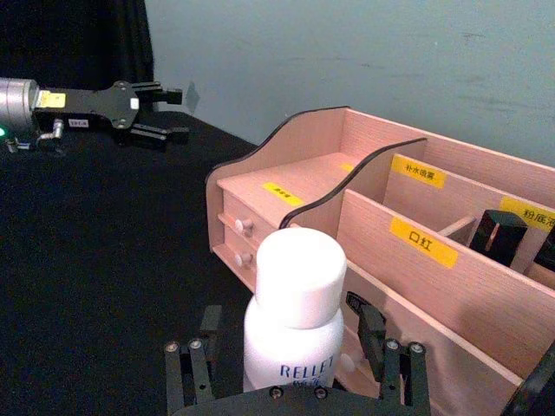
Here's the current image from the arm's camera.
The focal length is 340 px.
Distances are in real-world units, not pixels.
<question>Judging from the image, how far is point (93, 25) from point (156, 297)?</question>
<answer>about 82cm</answer>
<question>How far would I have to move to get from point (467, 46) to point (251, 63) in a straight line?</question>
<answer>about 38cm</answer>
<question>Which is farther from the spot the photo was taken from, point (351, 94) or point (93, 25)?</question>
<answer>point (93, 25)</answer>
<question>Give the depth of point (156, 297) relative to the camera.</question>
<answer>about 31cm</answer>
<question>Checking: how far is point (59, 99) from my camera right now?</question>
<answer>about 35cm</answer>
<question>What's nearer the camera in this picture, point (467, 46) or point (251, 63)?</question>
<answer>point (467, 46)</answer>
